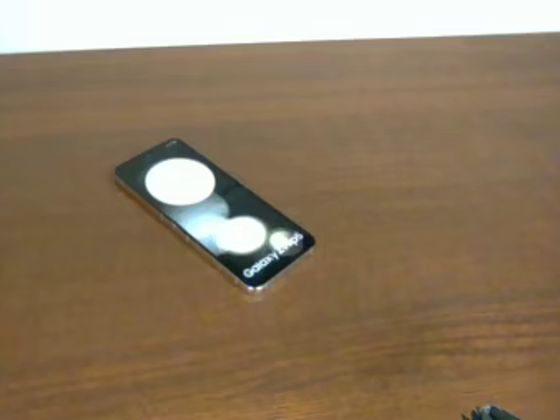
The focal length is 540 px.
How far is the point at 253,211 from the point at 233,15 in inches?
11.03

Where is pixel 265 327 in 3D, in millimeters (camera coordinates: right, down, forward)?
(-11, 78, 352)

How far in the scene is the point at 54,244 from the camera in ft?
1.245

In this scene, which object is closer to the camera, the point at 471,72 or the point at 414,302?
the point at 414,302

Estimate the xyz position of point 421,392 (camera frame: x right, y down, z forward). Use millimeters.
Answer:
(85, 112, 334)

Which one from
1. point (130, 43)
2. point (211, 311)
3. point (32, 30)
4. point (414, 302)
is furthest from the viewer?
point (130, 43)

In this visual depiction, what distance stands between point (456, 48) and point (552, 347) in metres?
0.408

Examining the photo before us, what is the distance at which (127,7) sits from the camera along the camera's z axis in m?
0.562

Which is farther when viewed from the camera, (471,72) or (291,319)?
(471,72)

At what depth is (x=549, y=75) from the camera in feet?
2.105

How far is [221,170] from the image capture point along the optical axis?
0.450m

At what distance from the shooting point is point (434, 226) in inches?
17.42

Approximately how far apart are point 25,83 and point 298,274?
0.344 m

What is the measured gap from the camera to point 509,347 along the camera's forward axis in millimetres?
366

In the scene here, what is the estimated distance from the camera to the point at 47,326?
0.331 m

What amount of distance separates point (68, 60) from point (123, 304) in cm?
32.8

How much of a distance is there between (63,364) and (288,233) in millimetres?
183

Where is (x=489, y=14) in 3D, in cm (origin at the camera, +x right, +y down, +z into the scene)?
(24.5, -23.1, 68.2)

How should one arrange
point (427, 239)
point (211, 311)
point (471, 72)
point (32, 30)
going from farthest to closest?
point (471, 72) > point (32, 30) > point (427, 239) > point (211, 311)

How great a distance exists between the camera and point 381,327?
36.5 cm

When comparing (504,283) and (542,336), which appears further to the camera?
(504,283)

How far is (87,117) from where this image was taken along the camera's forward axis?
495 mm

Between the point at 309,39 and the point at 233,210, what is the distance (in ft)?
1.012
